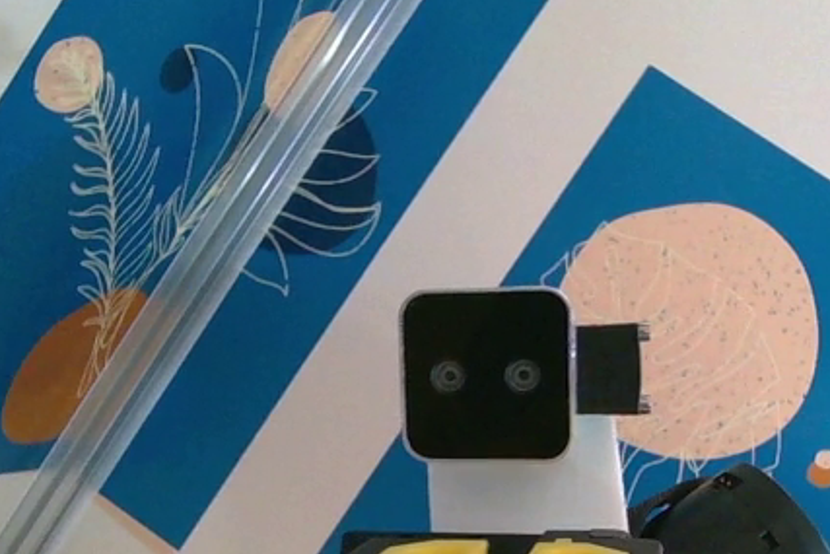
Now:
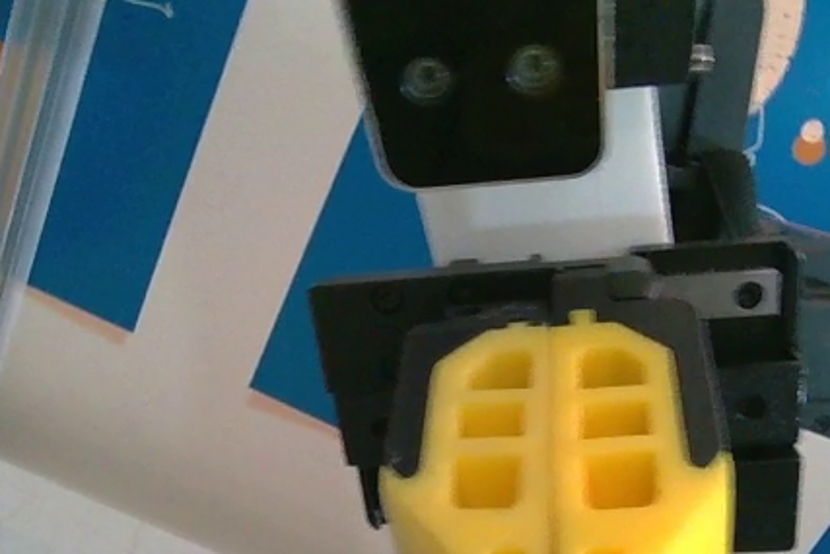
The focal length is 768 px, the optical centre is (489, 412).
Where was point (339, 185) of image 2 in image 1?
[396, 448]
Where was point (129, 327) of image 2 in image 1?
[176, 546]
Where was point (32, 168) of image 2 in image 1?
[136, 395]
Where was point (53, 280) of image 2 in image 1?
[122, 494]
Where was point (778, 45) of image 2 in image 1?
[795, 384]
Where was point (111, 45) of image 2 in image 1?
[232, 310]
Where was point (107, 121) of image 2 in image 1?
[211, 367]
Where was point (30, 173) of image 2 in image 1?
[133, 400]
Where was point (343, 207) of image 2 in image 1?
[396, 467]
